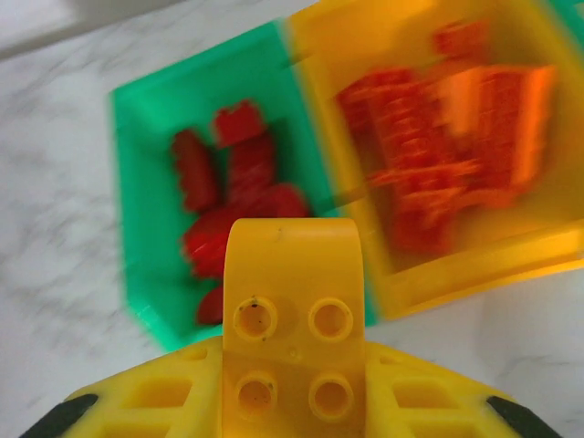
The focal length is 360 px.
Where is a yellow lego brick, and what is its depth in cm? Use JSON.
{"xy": [295, 344], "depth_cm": 7.8}
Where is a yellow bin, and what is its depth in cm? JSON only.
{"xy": [532, 239], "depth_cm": 17.3}
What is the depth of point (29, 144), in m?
0.352
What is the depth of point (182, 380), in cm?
7.0
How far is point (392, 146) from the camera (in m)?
0.209
